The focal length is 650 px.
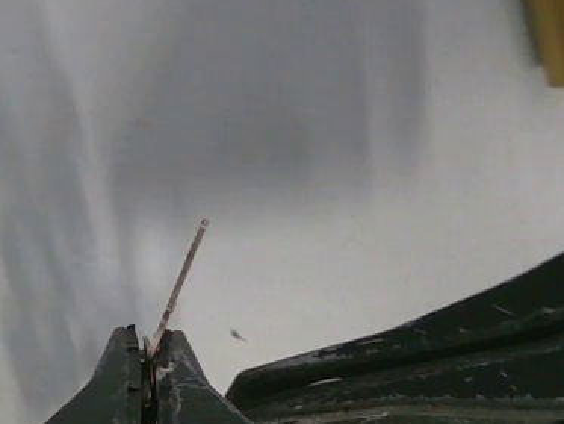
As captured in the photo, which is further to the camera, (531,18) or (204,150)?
(531,18)

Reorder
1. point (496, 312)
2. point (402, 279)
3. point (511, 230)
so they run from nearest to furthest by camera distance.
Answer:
point (496, 312), point (402, 279), point (511, 230)

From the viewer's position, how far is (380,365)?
0.477 feet

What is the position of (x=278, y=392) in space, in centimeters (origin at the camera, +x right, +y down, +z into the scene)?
(-0.1, 4.2, 15.0)

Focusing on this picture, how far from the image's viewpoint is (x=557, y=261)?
0.490ft

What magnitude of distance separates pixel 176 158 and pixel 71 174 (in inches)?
1.19

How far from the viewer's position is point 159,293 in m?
0.185

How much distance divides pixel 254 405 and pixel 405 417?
3.4 centimetres

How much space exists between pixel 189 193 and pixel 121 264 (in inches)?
1.10

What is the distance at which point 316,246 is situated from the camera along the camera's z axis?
0.215 metres

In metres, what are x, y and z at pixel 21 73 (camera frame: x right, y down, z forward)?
(-0.063, -0.034, 0.153)

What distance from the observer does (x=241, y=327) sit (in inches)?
8.03

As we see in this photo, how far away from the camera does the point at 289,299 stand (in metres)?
0.212

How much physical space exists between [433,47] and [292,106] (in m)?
0.056

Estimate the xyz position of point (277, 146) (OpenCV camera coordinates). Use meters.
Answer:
(-0.002, -0.019, 0.199)

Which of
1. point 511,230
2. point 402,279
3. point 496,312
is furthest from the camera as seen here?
point 511,230

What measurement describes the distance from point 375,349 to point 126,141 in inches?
3.25

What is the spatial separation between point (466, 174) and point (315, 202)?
0.213 ft

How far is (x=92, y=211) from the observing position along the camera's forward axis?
6.68 inches

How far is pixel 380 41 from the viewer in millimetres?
213

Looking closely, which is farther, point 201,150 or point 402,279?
point 402,279

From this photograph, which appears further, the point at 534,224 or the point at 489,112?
the point at 534,224

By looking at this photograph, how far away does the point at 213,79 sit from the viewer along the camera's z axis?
18.3 centimetres
